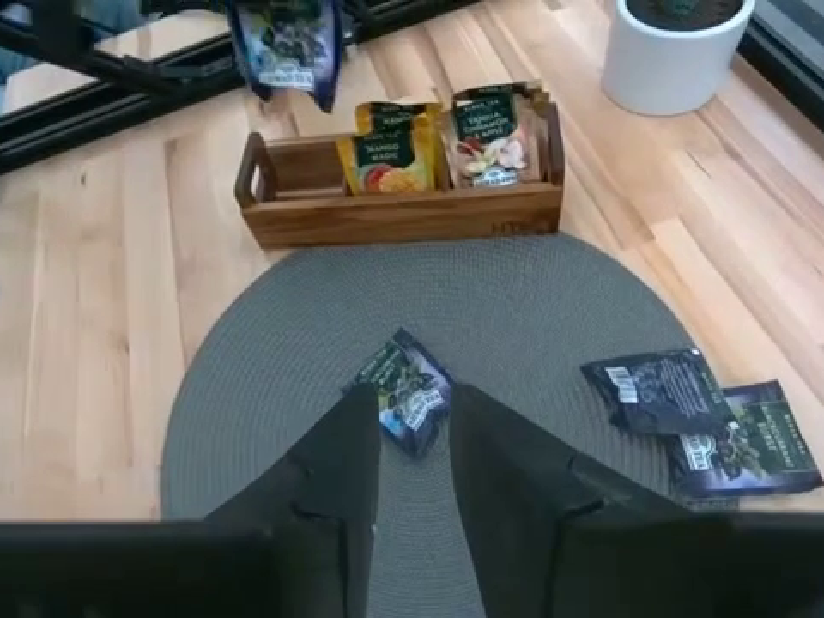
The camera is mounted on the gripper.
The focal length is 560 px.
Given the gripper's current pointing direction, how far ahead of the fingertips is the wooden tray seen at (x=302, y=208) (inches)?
13 inches

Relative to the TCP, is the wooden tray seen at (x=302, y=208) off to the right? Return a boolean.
false

